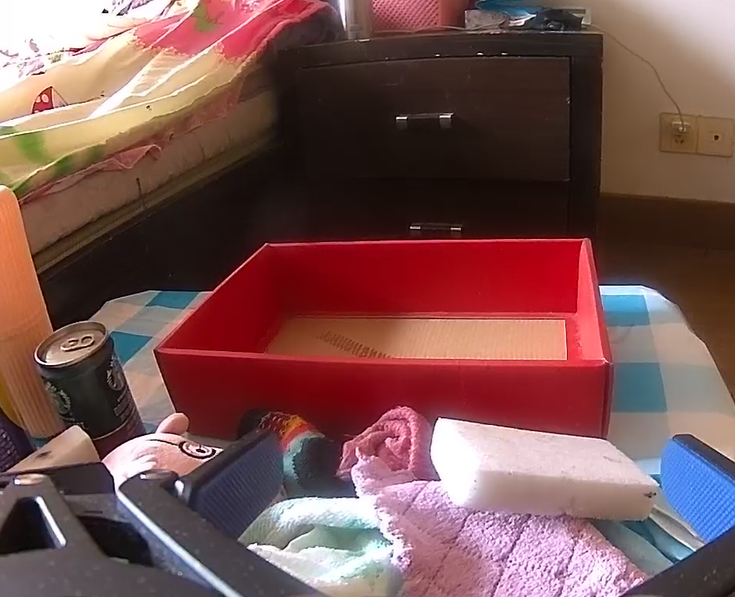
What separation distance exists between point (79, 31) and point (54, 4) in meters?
0.506

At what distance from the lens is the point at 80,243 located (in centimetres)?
61.9

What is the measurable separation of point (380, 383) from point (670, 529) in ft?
0.562

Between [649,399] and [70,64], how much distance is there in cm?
91.3

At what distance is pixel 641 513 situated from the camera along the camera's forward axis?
0.230m

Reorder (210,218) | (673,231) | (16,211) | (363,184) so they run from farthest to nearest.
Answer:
(673,231)
(363,184)
(210,218)
(16,211)

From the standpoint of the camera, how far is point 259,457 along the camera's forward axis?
11.7cm

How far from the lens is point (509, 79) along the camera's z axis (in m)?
0.794

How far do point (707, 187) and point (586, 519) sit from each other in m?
1.132

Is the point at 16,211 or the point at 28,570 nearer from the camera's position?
the point at 28,570

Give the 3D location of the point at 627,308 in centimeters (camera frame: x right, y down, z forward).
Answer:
(21.8, 0.8, 45.6)

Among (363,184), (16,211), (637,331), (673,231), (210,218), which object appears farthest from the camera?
(673,231)

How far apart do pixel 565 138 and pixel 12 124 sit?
75.9 cm

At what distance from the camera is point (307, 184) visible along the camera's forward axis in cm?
100.9

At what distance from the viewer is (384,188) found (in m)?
0.964

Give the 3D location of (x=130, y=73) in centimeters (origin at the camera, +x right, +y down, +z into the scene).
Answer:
(-39.7, -35.7, 83.8)

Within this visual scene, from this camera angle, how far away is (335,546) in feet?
0.827

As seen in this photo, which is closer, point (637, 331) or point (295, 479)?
point (295, 479)

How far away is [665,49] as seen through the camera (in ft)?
3.300

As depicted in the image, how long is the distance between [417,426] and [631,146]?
1072 millimetres

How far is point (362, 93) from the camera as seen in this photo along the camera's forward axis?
89.0 cm

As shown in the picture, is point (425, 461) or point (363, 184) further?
point (363, 184)

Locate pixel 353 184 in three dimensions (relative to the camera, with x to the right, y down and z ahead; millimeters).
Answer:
(-27, -194, 981)
